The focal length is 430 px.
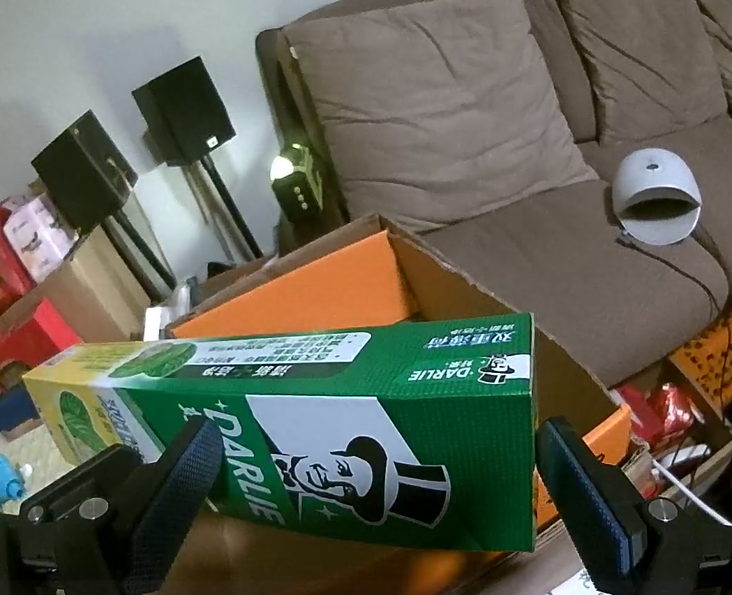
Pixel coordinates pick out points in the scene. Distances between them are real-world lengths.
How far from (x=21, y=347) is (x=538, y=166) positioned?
3.663 feet

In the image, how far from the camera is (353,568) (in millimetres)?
133

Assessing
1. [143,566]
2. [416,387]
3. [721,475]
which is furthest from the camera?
[721,475]

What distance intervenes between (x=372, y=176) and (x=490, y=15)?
0.468 metres

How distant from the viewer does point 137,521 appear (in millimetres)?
67

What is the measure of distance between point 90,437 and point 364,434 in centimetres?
13.5

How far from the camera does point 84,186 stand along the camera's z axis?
0.735 m

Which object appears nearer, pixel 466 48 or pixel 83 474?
pixel 83 474

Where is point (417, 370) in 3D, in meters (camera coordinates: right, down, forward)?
(0.012, 0.017, 0.097)

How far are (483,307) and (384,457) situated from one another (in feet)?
0.635

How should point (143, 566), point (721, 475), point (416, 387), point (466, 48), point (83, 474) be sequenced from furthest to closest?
point (466, 48)
point (721, 475)
point (83, 474)
point (416, 387)
point (143, 566)

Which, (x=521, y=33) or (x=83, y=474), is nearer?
(x=83, y=474)

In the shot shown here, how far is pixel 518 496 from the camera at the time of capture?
8.9 centimetres

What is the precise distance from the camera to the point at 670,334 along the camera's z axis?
0.522m

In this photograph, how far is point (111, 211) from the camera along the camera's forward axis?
31.06 inches

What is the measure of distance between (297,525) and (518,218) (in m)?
0.744

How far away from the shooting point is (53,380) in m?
0.150

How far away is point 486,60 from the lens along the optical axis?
30.52 inches

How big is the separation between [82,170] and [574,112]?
1.111 m

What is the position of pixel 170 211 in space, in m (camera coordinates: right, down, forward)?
(-0.547, -0.239, 1.099)

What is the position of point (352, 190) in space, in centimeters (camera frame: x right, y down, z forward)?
(-2.7, -20.4, 80.1)

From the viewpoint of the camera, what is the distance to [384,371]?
100 mm

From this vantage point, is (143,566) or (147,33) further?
(147,33)
